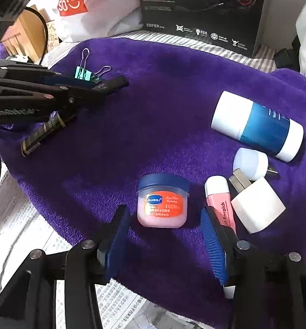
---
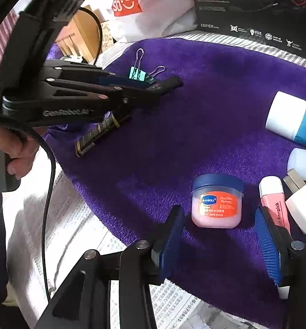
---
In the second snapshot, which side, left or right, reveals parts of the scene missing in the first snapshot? left
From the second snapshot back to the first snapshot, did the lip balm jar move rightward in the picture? no
